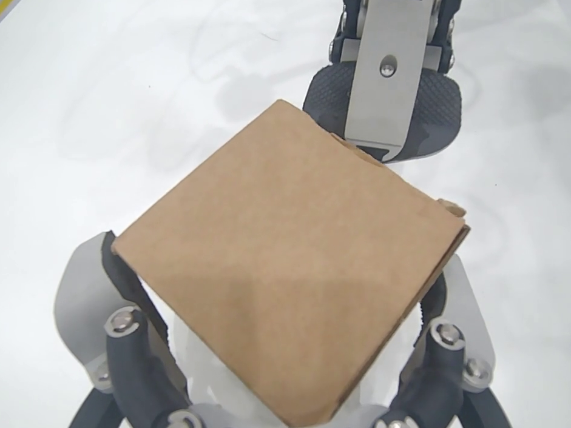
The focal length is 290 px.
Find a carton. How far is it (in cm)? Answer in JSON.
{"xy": [292, 267], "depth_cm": 8.5}
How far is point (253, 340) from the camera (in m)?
0.076
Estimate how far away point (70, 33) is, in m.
0.261
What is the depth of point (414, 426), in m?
0.058
